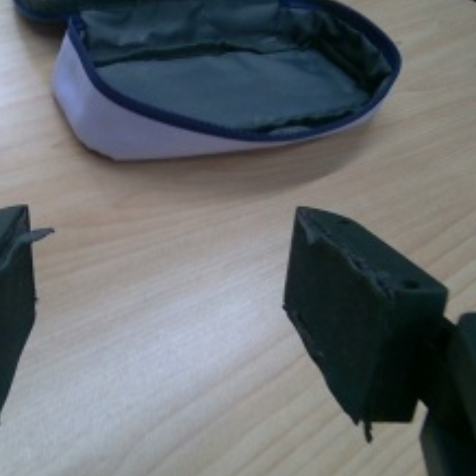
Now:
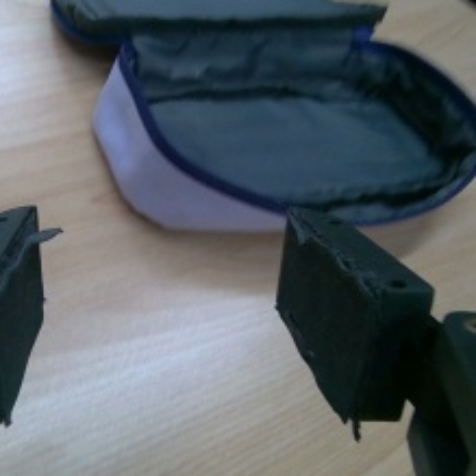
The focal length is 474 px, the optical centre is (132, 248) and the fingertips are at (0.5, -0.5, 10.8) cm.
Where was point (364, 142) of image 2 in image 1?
[297, 82]
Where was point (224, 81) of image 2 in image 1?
[168, 43]
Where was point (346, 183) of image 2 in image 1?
[278, 114]
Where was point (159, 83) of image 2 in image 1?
[108, 49]
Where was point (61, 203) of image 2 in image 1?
[26, 150]
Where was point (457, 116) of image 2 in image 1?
[374, 49]
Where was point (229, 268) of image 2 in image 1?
[174, 189]
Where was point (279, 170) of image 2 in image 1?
[219, 109]
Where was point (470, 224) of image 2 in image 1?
[396, 143]
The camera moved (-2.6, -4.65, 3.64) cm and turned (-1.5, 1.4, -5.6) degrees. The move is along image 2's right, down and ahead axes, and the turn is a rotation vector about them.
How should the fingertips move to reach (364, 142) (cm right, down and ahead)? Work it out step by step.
In image 1: (297, 82)
Lens distortion: small
Without the rotation = (297, 82) rotated by (1.5, -1.4, 5.6) degrees = (302, 86)
Parallax in x = 302 − 364 = -62 px
Pixels from centre = 302 − 132 = 170 px
Depth = (focal length × move right − pixels from centre × move ahead) / parallax = (474 × (-2.6) − 170 × 3.64) / (-62) = (-1232.4 − 618.8) / (-62) = -1851.2 / (-62) = 29.9 cm
Right of the camera = (x − centre x) × depth / focal length = (364 − 132) × 29.9 / 474 = 14.6 cm
Down from the camera = (y − centre y) × depth / focal length = (142 − 248) × 29.9 / 474 = -6.7 cm
Offset = (right, down, depth) − fingertips = (14.6, -6.7, 29.9) − (0.5, -0.5, 10.8) = (14.1, -6.2, 19.1) cm
Is that point where the fingertips would close? no
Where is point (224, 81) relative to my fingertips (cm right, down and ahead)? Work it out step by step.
In image 1: (168, 43)
Lens distortion: small
Without the rotation = (168, 43) rotated by (1.5, -1.4, 5.6) degrees = (177, 33)
Parallax in y = 33 − 81 = -48 px
Pixels from centre = 33 − 248 = -215 px
Depth = (focal length × move down − pixels from centre × move ahead) / parallax = (474 × (-4.65) − (-215) × 3.64) / (-48) = (-2204.1 − (-782.6)) / (-48) = -1421.5 / (-48) = 29.6 cm
Right of the camera = (x − centre x) × depth / focal length = (224 − 132) × 29.6 / 474 = 5.7 cm
Down from the camera = (y − centre y) × depth / focal length = (81 − 248) × 29.6 / 474 = -10.4 cm
Offset = (right, down, depth) − fingertips = (5.7, -10.4, 29.6) − (0.5, -0.5, 10.8) = (5.2, -9.9, 18.8) cm
Is that point where the fingertips would close? no
